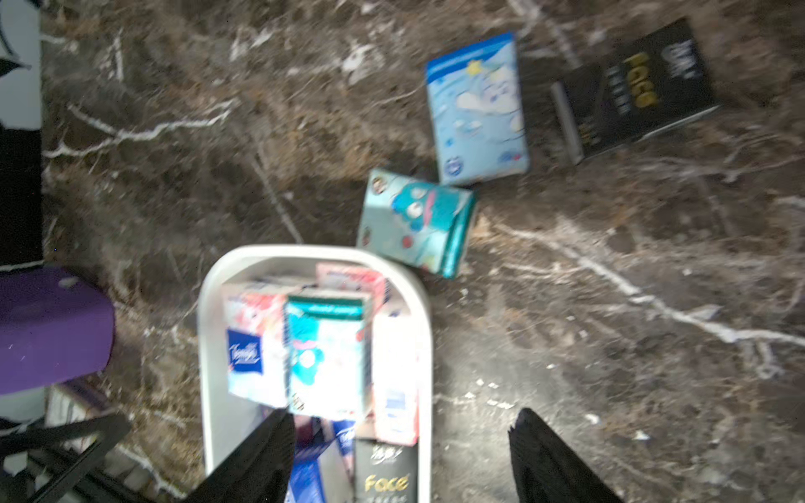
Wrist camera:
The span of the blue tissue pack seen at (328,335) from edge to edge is 53 mm.
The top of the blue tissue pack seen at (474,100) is 29 mm above the table.
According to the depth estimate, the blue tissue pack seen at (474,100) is 170 mm from the camera.
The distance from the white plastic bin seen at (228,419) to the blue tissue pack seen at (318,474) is 80 mm.
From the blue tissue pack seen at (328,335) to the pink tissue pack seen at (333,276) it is 37 mm.
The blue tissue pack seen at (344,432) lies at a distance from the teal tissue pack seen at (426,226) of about 150 mm.
